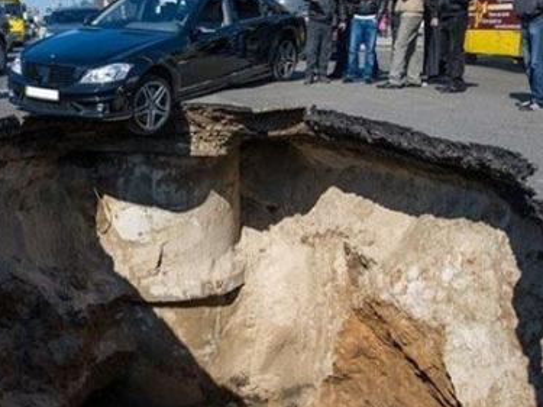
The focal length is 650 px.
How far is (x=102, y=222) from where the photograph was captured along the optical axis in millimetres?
8577

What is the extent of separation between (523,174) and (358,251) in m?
3.07

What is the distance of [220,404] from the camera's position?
9.52 m

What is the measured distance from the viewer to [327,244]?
8.81 m

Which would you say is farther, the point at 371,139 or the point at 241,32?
the point at 241,32

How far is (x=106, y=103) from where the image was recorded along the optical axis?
6.30 m

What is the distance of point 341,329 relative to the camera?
8.58m

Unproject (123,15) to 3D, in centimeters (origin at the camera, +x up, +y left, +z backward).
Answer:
(239, 188, -807)

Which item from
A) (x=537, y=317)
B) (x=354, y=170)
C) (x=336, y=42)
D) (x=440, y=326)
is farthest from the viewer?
(x=336, y=42)

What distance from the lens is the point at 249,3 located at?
29.1ft

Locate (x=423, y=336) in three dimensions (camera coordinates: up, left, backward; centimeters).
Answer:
(-140, -159, -704)

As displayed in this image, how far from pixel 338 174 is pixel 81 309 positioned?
3.74 metres

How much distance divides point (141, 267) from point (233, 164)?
189cm

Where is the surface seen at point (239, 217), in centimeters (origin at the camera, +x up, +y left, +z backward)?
(-21, 47, -942)

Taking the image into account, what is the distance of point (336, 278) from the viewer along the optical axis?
874cm

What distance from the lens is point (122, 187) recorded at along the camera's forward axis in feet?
27.7

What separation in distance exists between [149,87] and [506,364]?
433 cm

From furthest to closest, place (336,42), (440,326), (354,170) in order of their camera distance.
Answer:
(336,42) > (354,170) > (440,326)

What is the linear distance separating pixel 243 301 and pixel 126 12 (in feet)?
14.1

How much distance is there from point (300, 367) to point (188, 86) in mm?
4257

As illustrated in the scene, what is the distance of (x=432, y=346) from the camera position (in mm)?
6906

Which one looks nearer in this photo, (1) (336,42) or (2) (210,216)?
(2) (210,216)

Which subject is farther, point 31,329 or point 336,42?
point 336,42
